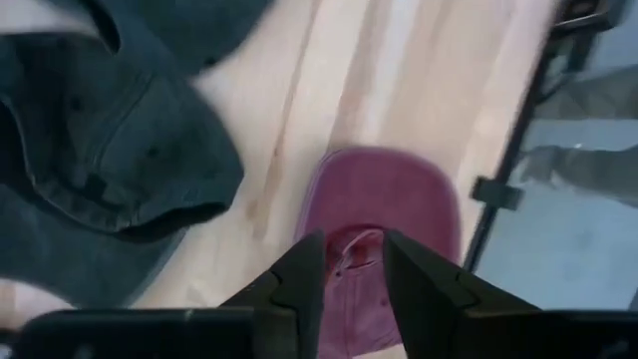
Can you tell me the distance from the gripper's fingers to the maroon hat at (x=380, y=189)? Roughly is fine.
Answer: Something like 21 centimetres.
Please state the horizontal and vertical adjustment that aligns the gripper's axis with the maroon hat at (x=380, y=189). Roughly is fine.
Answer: The gripper should go 5 centimetres to the right and 6 centimetres down.
